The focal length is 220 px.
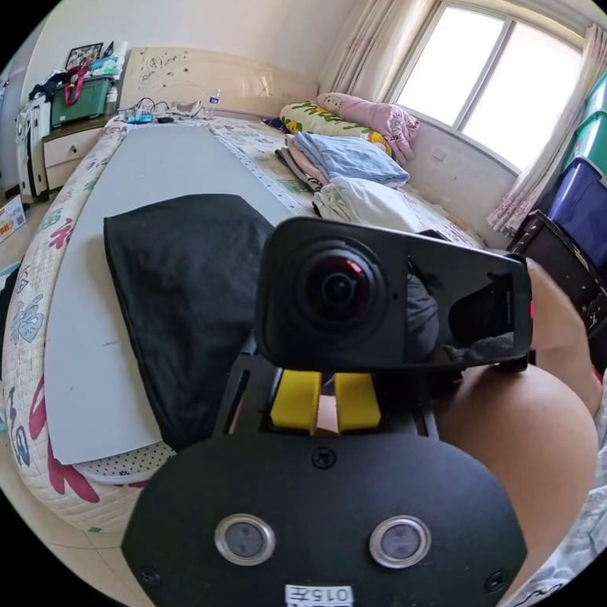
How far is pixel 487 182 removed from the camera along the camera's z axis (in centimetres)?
113.4

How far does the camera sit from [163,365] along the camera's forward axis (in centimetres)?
19.5

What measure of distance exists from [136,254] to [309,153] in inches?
30.22

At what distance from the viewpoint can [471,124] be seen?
113.7 centimetres

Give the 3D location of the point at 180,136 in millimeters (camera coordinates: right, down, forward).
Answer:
(-684, -849, 846)

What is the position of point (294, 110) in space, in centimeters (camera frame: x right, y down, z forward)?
(-13.4, -174.3, 151.0)

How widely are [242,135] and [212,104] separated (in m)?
0.774

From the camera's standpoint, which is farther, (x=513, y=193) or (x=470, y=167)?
(x=470, y=167)

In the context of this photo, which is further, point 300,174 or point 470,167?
point 470,167

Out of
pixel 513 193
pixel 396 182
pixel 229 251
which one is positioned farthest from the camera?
pixel 513 193

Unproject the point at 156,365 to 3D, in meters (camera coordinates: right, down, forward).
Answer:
(-0.152, 0.064, 0.193)

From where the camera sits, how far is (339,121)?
1.338 m

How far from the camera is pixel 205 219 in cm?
34.8

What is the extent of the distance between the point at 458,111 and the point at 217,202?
7.707 feet

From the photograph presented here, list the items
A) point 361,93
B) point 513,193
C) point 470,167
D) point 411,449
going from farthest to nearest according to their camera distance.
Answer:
1. point 361,93
2. point 470,167
3. point 513,193
4. point 411,449

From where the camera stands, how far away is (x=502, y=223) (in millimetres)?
1033

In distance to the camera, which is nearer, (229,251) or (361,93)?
(229,251)

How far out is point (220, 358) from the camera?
0.706ft

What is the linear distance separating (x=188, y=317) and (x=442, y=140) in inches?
84.78

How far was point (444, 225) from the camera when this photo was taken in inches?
42.89

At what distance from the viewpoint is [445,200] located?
1447 mm

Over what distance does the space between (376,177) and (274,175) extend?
0.383 m

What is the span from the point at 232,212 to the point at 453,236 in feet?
3.909
